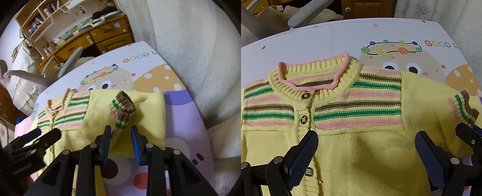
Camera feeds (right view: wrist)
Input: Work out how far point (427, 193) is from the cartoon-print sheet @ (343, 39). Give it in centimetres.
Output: About 31.5 cm, straight-line.
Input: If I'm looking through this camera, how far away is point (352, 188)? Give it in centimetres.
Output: Somewhere near 14.5 cm.
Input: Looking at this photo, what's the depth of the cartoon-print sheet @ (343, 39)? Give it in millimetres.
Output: 270 mm.
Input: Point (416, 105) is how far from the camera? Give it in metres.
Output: It's about 0.192 m away.
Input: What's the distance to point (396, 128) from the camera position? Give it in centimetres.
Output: Approximately 17.6 cm.
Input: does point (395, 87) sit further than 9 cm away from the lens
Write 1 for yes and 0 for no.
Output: 1
